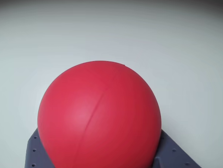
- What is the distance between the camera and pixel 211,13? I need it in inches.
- 10.1 in
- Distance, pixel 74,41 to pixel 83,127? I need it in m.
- 0.185 m
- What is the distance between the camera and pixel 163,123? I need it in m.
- 0.201 m
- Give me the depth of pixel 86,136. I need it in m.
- 0.073 m
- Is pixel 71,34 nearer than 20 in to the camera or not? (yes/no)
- Yes
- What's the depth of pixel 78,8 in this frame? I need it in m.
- 0.265 m
